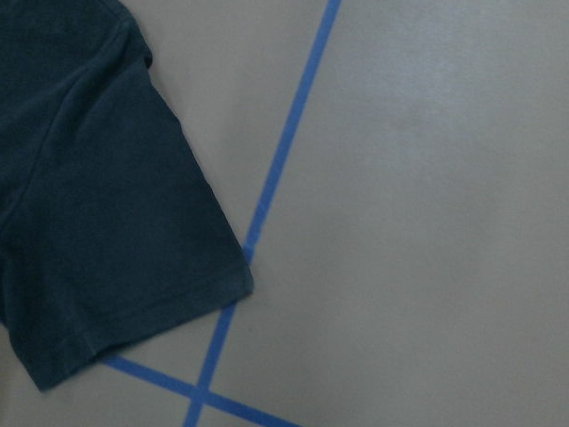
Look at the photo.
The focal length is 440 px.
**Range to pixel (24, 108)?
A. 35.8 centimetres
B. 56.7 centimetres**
A.

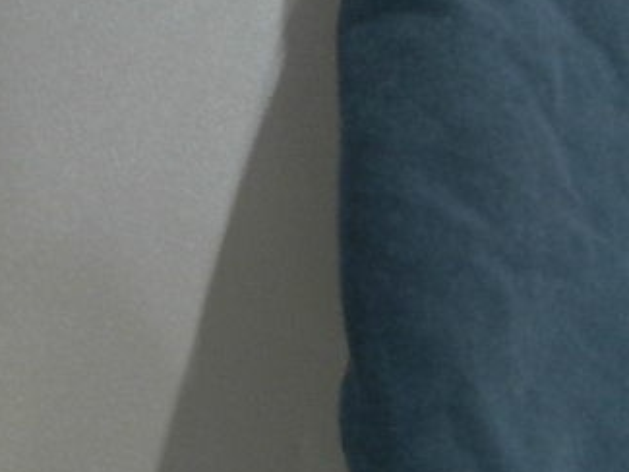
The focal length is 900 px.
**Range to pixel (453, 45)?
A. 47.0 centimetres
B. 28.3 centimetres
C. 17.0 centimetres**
C.

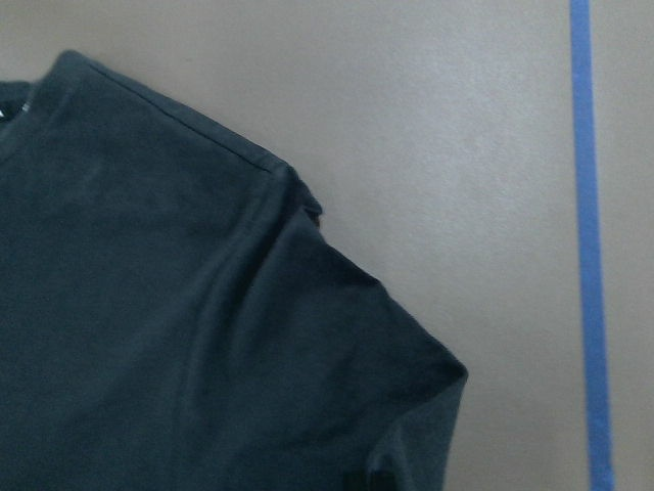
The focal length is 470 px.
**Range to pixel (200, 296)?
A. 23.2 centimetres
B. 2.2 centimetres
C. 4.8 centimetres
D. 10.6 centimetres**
A.

